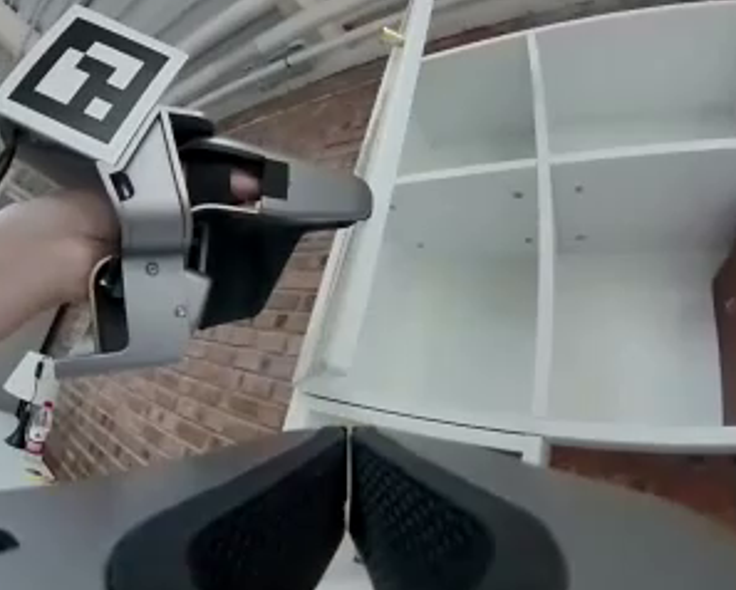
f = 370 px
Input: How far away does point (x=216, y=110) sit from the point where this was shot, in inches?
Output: Its depth is about 73 inches.
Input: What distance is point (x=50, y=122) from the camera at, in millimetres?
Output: It's roughly 108 millimetres from the lens.
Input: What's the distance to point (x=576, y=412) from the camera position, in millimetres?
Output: I'd say 526 millimetres.
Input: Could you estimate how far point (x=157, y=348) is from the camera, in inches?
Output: Roughly 6 inches.
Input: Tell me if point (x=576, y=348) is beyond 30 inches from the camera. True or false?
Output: false
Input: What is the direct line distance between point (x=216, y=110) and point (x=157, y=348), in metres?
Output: I get 2.13 metres.
